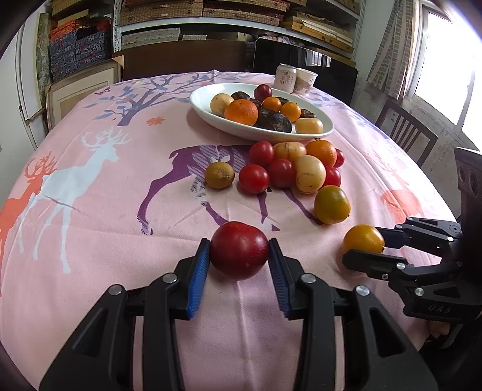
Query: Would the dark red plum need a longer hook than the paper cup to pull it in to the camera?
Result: no
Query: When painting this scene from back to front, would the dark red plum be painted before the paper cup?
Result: no
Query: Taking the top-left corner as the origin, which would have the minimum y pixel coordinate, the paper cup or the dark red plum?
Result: the paper cup
